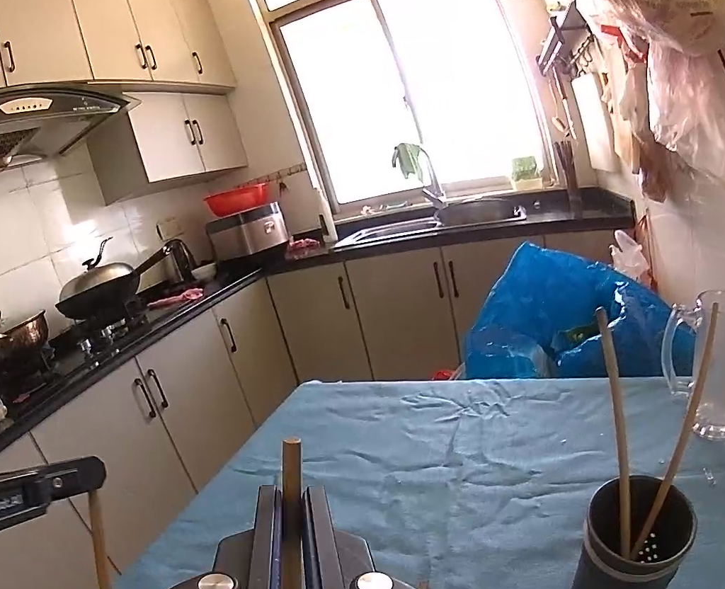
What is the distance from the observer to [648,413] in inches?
17.51

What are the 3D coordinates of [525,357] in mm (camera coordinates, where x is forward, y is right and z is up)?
(784, 314, -105)

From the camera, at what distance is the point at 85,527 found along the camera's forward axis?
80.6cm

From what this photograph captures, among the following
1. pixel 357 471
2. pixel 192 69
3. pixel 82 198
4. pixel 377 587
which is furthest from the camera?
pixel 192 69

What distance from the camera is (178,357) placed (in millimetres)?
1248

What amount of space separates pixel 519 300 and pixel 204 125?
5.693ft

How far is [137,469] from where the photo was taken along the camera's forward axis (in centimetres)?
101.8

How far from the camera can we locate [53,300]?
4.418ft

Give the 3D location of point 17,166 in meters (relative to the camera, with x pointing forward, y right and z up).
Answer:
(1.234, -1.261, 0.582)

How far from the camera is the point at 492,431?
1.603ft

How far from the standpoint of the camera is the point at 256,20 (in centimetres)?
193.4

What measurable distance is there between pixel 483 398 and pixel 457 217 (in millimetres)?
1112

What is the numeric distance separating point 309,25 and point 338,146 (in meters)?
0.714

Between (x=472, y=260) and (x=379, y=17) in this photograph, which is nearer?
(x=472, y=260)

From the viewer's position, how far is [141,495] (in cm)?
100.6

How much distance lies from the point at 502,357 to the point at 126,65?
1.664 m

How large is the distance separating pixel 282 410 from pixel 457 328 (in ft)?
3.449

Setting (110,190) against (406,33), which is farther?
(406,33)

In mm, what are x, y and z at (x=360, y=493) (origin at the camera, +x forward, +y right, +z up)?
(428, 2, -210)

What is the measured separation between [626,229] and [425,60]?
1.219 m

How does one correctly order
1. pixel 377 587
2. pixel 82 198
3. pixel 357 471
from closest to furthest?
pixel 377 587
pixel 357 471
pixel 82 198

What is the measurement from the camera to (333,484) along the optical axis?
451 millimetres

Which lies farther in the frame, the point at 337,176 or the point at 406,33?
the point at 337,176
